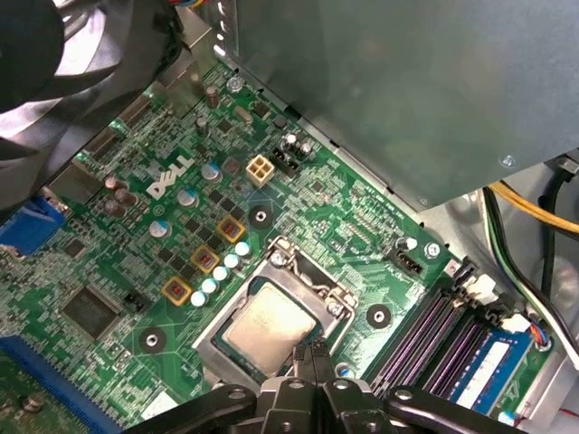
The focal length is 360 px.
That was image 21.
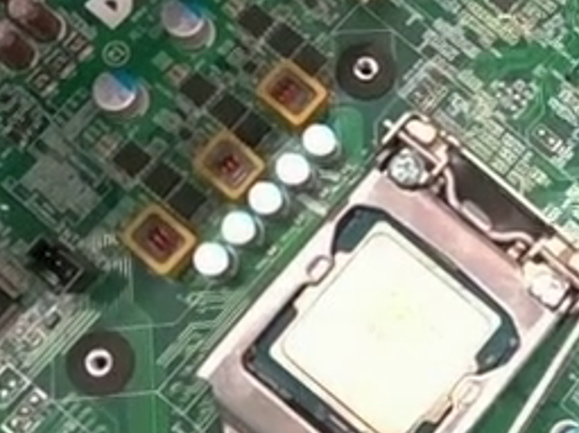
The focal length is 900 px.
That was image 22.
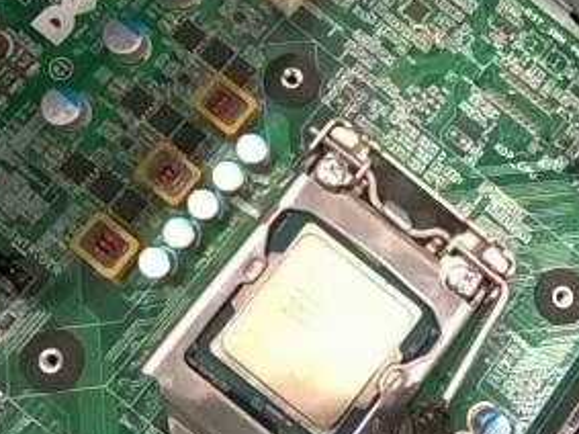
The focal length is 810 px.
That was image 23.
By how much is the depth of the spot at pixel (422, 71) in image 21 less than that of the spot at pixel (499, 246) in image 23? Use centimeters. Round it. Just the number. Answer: 6
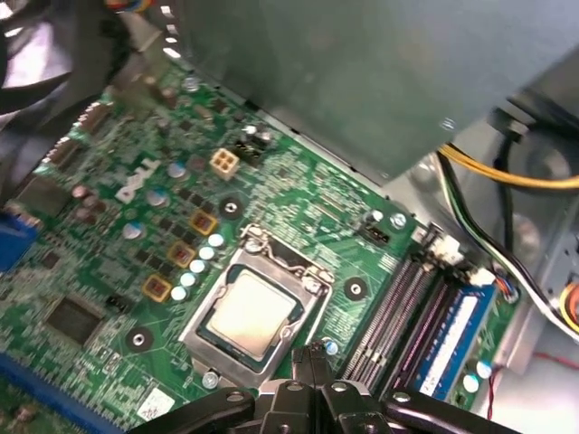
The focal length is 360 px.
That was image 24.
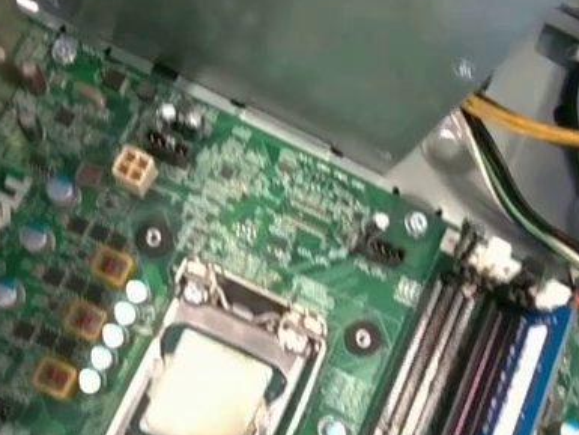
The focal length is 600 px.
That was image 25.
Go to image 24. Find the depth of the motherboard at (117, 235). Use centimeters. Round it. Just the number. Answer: 17
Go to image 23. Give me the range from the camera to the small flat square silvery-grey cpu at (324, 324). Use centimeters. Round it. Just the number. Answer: 17
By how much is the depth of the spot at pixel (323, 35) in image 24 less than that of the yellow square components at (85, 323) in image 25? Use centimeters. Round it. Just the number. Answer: 5
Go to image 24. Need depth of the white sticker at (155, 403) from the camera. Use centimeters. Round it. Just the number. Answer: 16
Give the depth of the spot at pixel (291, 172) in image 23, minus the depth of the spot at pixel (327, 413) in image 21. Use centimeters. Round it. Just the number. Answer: 7
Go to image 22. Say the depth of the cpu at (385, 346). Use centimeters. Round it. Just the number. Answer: 17
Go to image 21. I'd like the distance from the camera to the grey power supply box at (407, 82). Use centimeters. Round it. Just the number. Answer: 12
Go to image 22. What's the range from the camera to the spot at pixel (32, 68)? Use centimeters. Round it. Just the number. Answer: 19
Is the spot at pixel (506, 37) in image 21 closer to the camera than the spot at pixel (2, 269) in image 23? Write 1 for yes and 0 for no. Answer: 1
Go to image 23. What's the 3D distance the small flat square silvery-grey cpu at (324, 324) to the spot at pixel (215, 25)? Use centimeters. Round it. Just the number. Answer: 7
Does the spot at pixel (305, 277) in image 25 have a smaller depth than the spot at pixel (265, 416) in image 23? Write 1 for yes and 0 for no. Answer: 0
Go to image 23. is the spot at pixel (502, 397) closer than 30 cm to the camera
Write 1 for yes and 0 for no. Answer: 1
